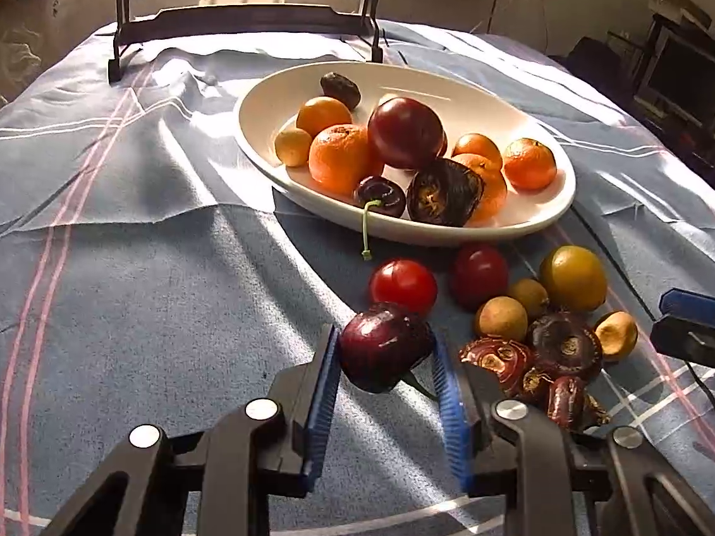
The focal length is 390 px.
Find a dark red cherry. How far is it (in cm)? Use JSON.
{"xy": [386, 346], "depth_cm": 10.8}
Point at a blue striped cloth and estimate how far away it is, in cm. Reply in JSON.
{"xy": [105, 269], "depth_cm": 16.6}
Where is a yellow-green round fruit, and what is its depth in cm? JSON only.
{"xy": [573, 279], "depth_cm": 18.9}
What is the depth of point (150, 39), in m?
0.394
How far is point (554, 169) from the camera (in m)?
0.271
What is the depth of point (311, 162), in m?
0.225
